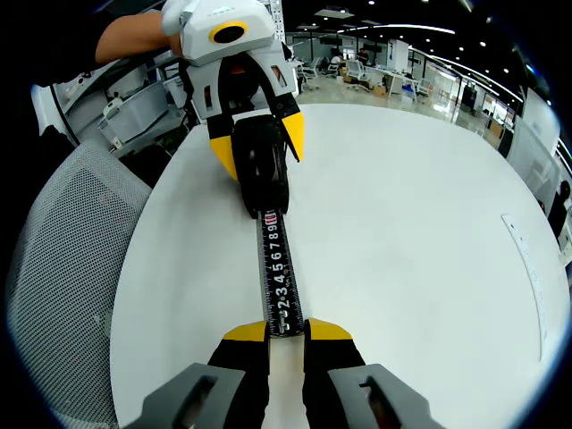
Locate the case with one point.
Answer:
(261, 169)

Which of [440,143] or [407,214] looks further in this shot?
[440,143]

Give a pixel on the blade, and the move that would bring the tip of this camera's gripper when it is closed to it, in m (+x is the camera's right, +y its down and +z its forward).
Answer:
(276,272), offset (-0.013, -0.029, 0.013)

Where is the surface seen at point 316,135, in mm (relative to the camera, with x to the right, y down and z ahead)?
(46, -150, 277)

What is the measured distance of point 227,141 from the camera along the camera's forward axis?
0.536 ft

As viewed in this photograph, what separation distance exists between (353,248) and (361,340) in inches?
3.02

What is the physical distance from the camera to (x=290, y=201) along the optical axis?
0.637 feet

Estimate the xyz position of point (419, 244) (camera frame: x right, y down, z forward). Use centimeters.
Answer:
(12.6, 1.6, 15.0)

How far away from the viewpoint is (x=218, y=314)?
13.2cm

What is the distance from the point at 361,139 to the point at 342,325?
0.268 metres

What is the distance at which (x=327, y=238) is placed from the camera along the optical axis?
0.165 m

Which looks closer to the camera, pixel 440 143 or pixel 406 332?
pixel 406 332

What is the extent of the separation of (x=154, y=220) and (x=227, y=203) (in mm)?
108

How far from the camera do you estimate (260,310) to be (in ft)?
0.434

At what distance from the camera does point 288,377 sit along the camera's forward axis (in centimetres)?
10.0

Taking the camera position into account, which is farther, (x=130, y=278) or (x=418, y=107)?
(x=418, y=107)

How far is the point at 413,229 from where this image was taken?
161mm

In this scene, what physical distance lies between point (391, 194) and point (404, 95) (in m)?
4.440

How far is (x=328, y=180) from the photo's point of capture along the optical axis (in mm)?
208
